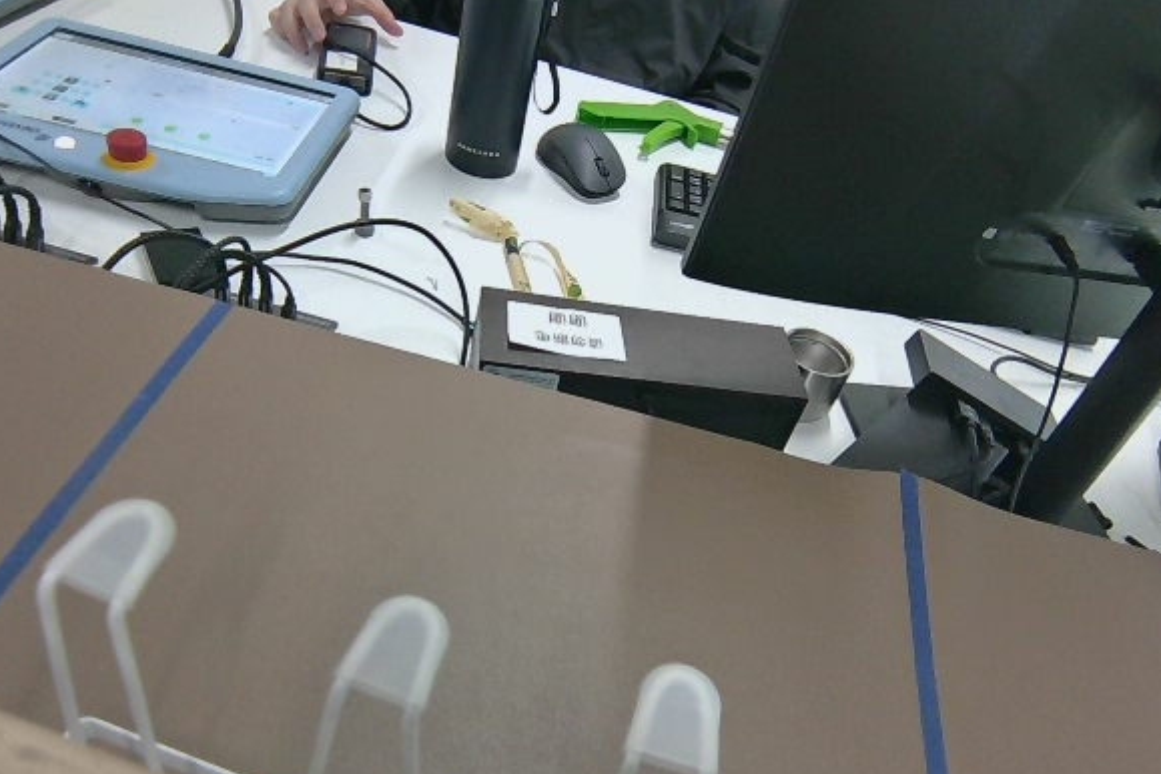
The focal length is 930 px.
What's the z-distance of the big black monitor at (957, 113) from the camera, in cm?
51
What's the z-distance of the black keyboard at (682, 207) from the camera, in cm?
89
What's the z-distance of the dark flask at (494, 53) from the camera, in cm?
80
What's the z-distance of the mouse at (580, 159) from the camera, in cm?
90
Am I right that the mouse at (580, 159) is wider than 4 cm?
Yes
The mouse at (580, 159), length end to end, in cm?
10
